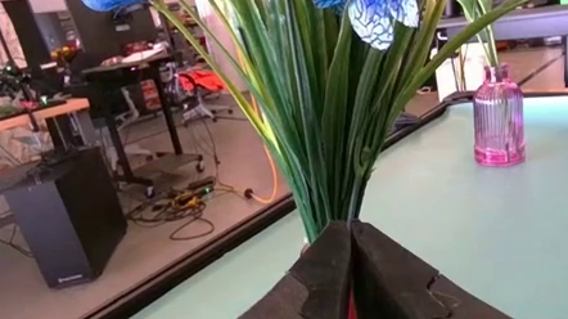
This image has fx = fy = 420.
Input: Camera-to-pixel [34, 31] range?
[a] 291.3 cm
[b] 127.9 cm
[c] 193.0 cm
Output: a
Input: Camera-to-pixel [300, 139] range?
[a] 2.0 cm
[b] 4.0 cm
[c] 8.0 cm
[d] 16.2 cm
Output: d
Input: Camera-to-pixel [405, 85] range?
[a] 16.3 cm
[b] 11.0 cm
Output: a
